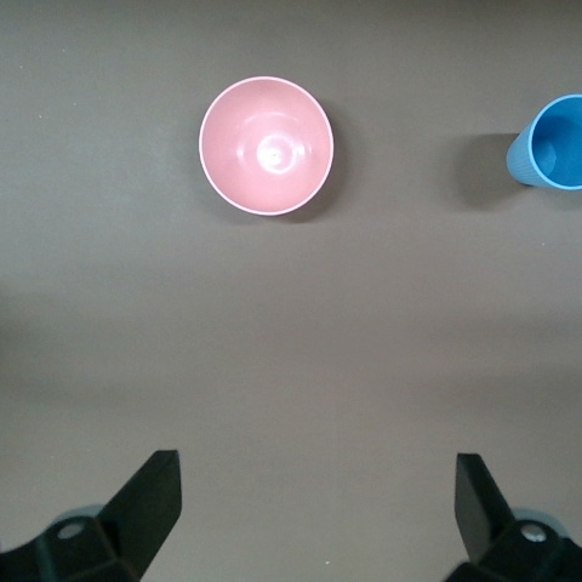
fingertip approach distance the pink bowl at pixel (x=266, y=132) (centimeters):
36.6
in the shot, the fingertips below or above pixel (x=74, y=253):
below
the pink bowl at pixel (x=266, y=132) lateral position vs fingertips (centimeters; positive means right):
-8.0
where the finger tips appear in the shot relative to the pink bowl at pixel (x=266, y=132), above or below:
below
